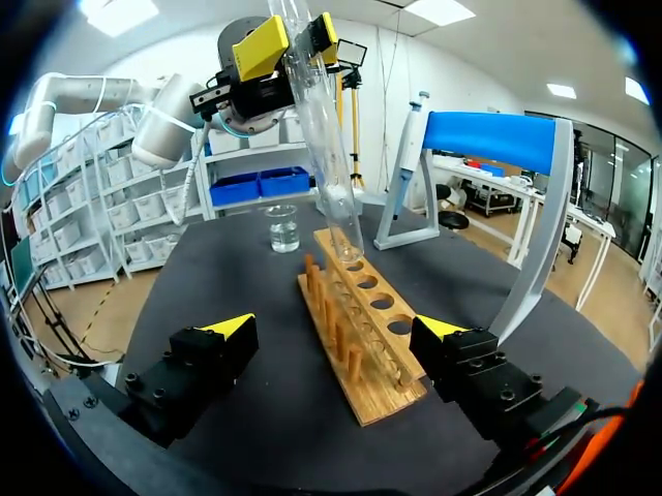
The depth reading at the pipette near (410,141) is 30.8 cm.
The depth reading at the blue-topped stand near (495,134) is 19.3 cm.
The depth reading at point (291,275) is 36.6 cm.
